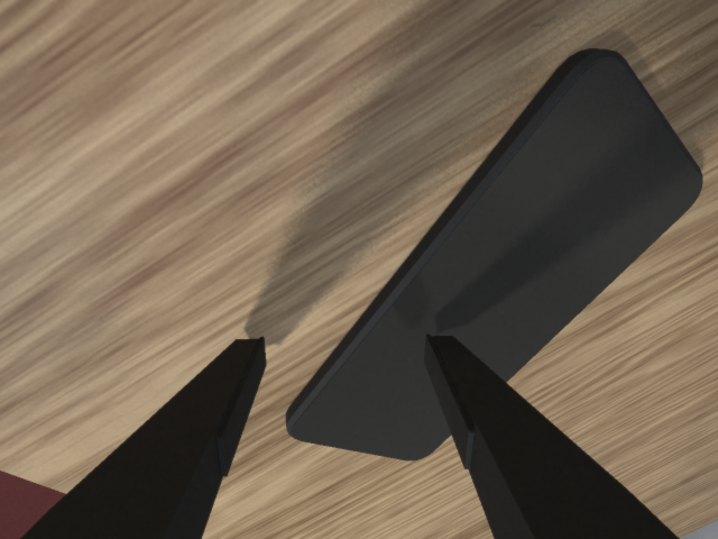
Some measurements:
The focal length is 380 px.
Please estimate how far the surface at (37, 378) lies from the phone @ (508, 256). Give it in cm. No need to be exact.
Going straight from the surface at (37, 378) to the phone @ (508, 256) covers 15 cm.
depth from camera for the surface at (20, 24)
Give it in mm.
The estimated depth of the surface at (20, 24) from the camera is 69 mm.
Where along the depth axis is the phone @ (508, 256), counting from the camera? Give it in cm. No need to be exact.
The distance between the lens and the phone @ (508, 256) is 12 cm.
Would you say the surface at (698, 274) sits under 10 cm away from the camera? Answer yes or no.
No
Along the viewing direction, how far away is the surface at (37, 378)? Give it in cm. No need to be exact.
The surface at (37, 378) has a depth from the camera of 11 cm.
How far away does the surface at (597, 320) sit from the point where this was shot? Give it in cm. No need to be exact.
The surface at (597, 320) appears at a camera distance of 16 cm.
